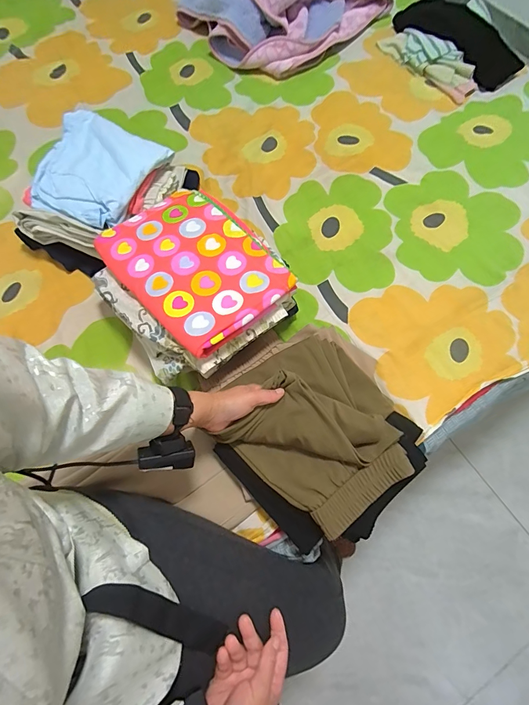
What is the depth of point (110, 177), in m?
0.694
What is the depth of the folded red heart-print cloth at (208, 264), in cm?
59.3
